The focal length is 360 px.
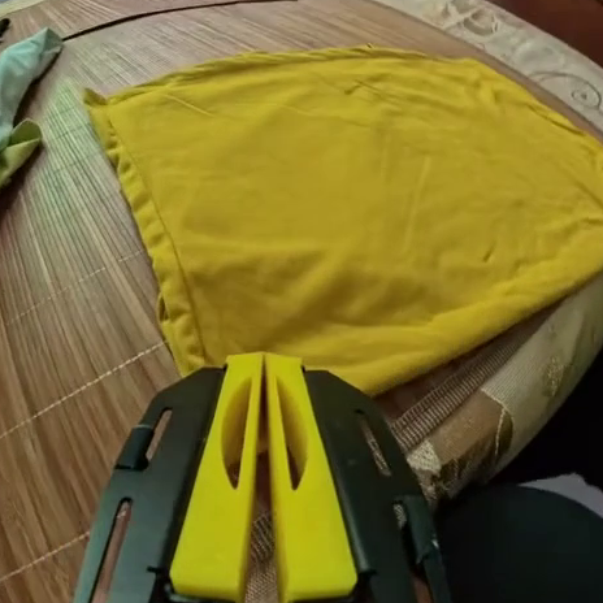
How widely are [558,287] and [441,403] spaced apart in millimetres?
157

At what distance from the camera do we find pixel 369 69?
46.3 centimetres

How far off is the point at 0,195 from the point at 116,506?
1.205 feet

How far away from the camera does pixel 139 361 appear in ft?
0.651

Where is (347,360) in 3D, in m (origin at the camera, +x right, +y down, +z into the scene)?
(0.026, 0.033, 0.205)

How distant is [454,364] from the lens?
0.732 ft

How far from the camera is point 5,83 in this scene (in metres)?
0.325

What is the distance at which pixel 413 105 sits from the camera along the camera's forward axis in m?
0.413

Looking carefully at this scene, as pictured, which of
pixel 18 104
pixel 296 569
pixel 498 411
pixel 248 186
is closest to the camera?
pixel 296 569

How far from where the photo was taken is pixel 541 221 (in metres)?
0.316

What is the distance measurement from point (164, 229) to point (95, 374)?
0.352ft

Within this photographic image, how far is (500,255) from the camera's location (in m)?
0.276

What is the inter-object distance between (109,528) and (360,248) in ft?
0.745

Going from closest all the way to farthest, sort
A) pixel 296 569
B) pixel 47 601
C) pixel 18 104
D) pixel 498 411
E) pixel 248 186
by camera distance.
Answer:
pixel 296 569, pixel 47 601, pixel 498 411, pixel 248 186, pixel 18 104

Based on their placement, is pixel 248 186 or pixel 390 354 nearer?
pixel 390 354

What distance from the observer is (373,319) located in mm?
223

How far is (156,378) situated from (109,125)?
0.282 meters

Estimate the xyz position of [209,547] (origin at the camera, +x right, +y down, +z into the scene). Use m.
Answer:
(-0.017, 0.047, 0.058)

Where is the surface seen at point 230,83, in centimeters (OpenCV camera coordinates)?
(-7.6, -25.8, 38.9)

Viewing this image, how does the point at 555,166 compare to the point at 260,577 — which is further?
the point at 555,166

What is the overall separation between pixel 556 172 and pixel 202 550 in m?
0.519

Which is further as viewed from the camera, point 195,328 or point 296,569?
point 195,328

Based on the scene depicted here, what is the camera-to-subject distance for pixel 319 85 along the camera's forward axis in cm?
40.9
